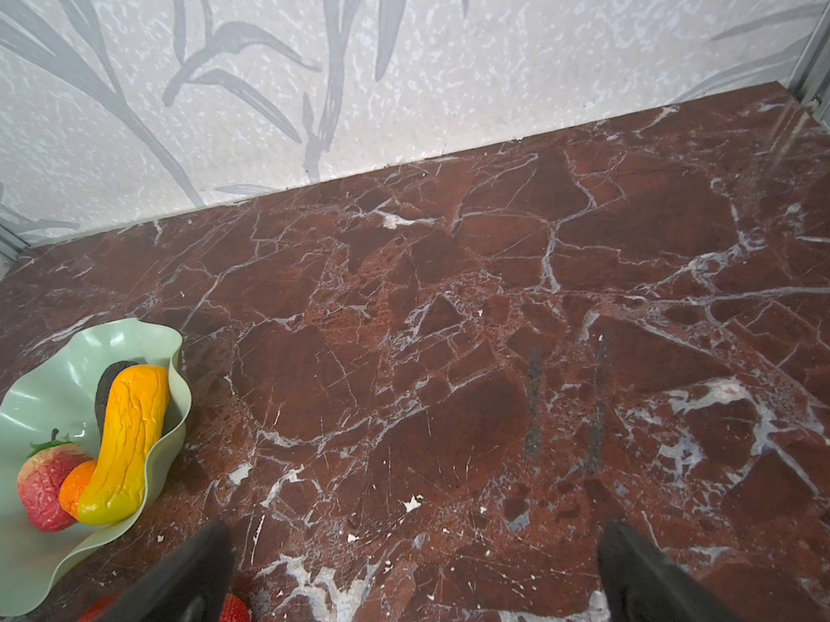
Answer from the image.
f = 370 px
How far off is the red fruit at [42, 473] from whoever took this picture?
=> 12.5 inches
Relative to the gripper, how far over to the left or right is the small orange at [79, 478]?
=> 10.6 inches to the left
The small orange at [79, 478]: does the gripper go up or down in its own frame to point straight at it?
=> down
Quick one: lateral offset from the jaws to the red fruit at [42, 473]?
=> 12.3 inches to the left
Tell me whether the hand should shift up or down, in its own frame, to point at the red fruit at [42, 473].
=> down
